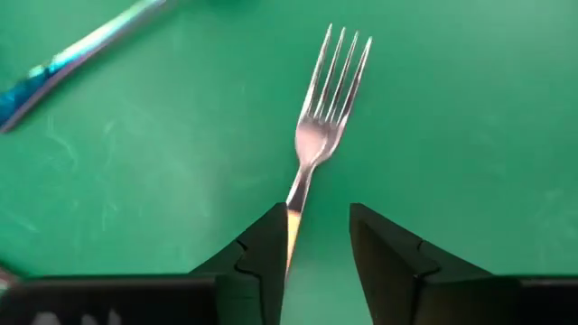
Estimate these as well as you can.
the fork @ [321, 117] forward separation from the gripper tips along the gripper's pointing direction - 4.9cm
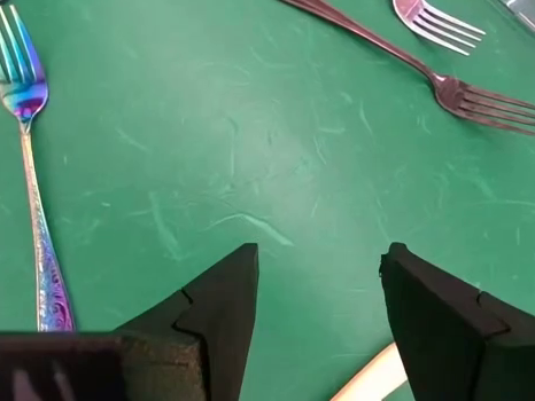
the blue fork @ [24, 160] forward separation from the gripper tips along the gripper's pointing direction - 9.7cm
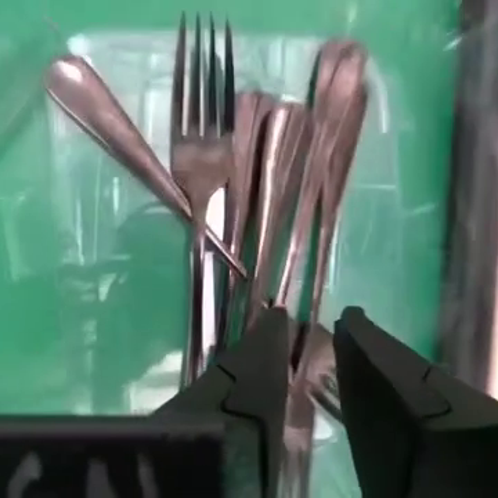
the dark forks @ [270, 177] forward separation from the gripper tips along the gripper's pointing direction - 8.7cm
